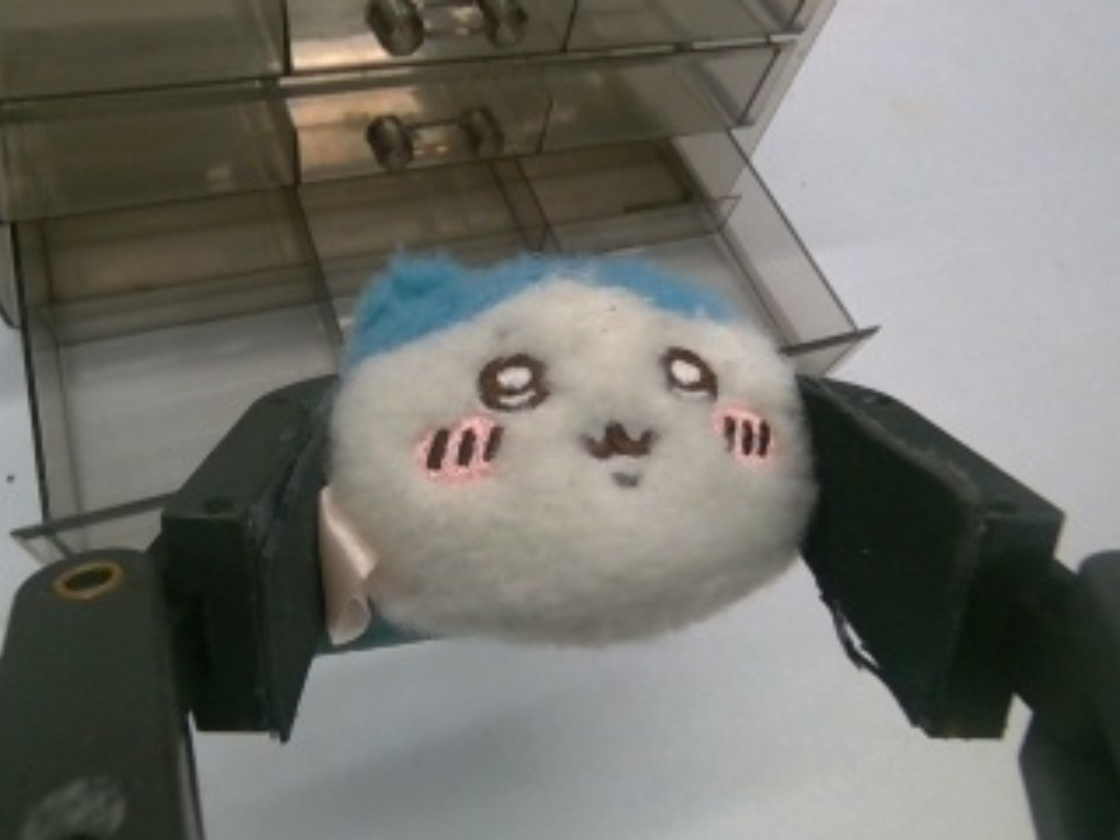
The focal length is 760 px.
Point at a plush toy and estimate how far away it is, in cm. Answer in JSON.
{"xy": [572, 463], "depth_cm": 7.3}
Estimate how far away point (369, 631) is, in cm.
8.4
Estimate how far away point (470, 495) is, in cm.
7.2
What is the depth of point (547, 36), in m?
0.191
